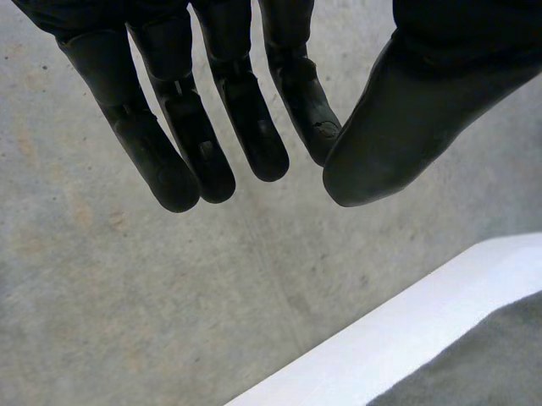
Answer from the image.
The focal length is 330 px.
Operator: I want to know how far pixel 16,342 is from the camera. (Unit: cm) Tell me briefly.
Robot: Pixel 16,342 has a depth from the camera of 54.4 cm.
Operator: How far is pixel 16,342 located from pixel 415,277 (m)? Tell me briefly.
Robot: Measured in 3D, the distance from pixel 16,342 to pixel 415,277 is 0.864 m.
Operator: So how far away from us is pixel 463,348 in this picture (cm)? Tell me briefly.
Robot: In this image, the depth of pixel 463,348 is roughly 48.9 cm.
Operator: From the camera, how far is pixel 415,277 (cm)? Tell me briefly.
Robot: The camera is separated from pixel 415,277 by 87.0 cm.
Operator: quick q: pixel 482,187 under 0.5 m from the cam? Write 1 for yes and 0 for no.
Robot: 0
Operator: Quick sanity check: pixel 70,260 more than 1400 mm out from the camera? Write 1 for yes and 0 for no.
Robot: 0
